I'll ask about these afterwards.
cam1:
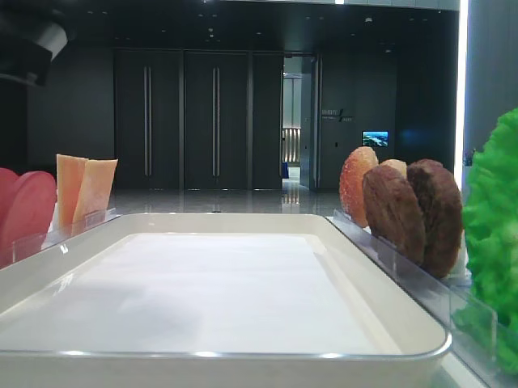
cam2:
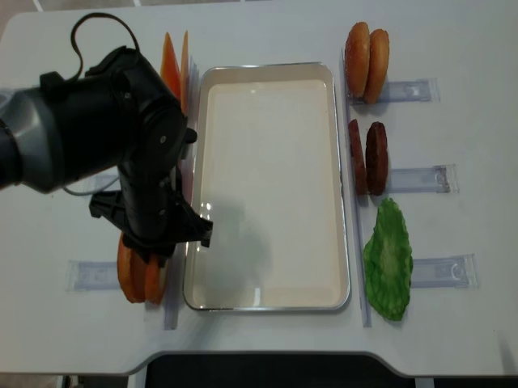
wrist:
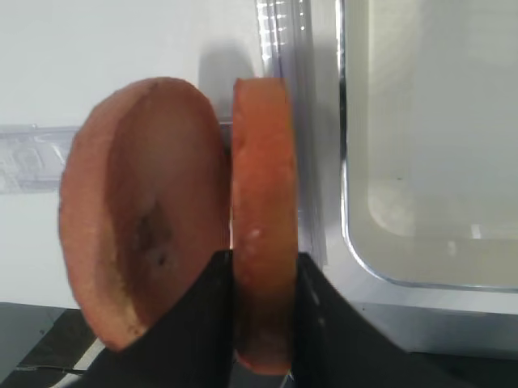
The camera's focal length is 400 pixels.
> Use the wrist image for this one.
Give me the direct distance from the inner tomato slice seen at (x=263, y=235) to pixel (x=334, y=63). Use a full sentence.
A string stretched from the inner tomato slice seen at (x=263, y=235) to pixel (x=334, y=63) would measure 9.5 centimetres.
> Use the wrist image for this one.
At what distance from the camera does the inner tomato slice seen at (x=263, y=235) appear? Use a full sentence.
The camera sees the inner tomato slice seen at (x=263, y=235) at a depth of 9.4 centimetres.
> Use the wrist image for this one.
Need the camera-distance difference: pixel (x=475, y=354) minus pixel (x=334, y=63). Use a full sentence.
The front-to-back separation from pixel (x=334, y=63) back to pixel (x=475, y=354) is 31.5 centimetres.
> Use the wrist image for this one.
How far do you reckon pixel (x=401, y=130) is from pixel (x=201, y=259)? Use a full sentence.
Going straight from pixel (x=401, y=130) to pixel (x=201, y=259) covers 9.9 centimetres.
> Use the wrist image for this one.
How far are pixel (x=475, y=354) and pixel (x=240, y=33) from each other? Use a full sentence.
The real-world distance between pixel (x=475, y=354) and pixel (x=240, y=33) is approximately 49.1 centimetres.
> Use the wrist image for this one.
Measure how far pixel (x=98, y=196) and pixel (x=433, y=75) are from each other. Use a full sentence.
From pixel (x=98, y=196) to pixel (x=433, y=75) it is 13.1 centimetres.
